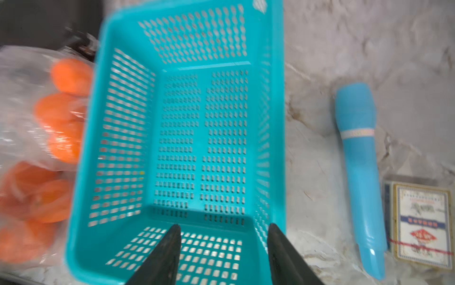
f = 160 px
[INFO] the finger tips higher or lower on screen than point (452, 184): lower
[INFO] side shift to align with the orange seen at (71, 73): 30.1cm left
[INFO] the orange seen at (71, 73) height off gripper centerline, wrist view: 5.9cm up
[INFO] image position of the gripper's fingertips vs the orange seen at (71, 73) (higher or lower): lower
